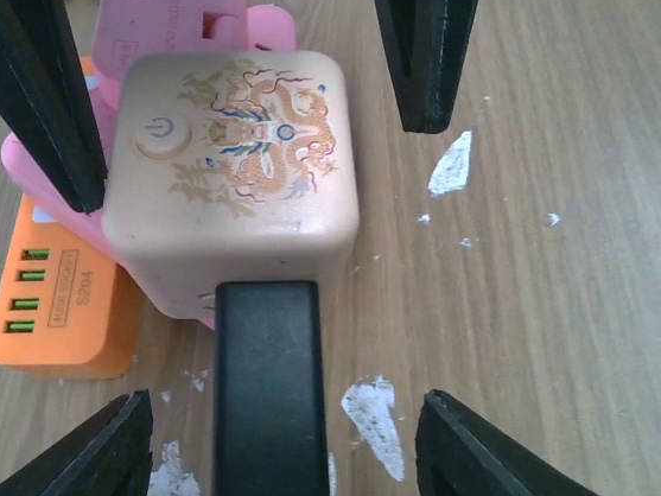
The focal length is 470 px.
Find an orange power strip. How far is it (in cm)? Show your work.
Position in the image: (69, 304)
Edge pixels: (2, 278), (139, 312)
Apparent size = √((139 - 2)² + (312 - 278)²) = 141 px
Real size ≈ 5.7 cm
Distance from the camera = focal length × real size / apparent size = 470 × 5.7 / 141 = 19.0 cm
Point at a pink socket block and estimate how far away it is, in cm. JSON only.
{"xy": [156, 7], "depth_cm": 17.7}
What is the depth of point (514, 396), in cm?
14.1
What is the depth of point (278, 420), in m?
0.101
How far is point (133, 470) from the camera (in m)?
0.083
